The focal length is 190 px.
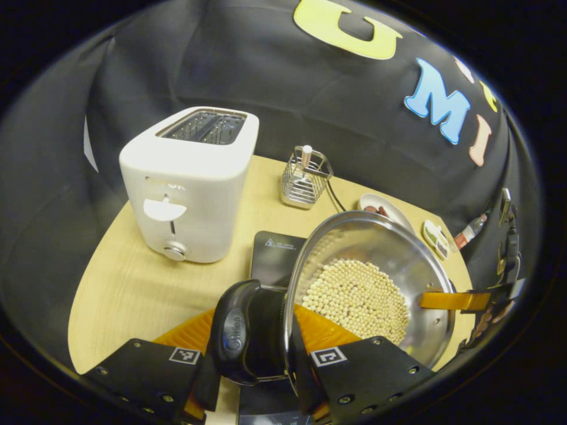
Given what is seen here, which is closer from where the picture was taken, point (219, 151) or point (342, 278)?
point (219, 151)

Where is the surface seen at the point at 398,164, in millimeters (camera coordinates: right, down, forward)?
(443, -203, 601)

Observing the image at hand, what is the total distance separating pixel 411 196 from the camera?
715 millimetres

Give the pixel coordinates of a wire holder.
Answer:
[305, 177]

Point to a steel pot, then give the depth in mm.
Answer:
[412,277], 232 mm

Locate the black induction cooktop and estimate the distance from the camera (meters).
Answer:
(275, 260), 0.231 meters

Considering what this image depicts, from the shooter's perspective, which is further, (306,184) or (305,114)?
(305,114)

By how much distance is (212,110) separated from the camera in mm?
273

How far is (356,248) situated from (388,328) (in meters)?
0.14

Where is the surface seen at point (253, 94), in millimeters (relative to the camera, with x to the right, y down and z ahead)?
(-65, -354, 400)

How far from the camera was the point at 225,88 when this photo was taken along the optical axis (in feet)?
1.23

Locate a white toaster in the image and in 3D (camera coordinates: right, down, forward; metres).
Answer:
[188, 183], at (-0.077, -0.028, 0.138)

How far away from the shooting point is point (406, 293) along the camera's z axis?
0.23m

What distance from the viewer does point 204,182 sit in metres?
0.14

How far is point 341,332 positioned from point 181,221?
0.18m

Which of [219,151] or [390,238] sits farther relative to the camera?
[390,238]

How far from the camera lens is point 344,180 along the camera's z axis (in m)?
0.60

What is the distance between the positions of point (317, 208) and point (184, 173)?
13.40 inches

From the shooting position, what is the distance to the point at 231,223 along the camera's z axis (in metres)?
0.21

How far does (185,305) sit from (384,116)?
71.2 centimetres

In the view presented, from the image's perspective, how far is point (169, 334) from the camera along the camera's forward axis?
0.227ft
